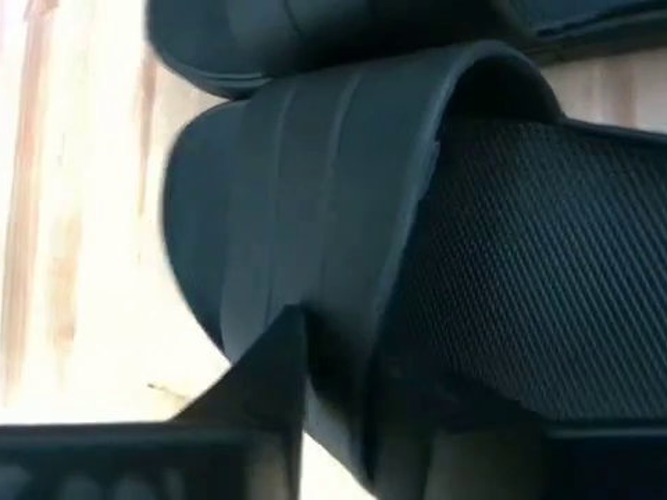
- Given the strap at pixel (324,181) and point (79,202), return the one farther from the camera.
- point (79,202)
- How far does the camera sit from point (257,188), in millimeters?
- 124 millimeters
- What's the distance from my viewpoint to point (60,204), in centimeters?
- 24.0 centimeters
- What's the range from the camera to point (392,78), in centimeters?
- 10.3 centimeters
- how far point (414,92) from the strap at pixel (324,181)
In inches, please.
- 1.1 inches
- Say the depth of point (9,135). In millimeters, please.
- 270 millimeters
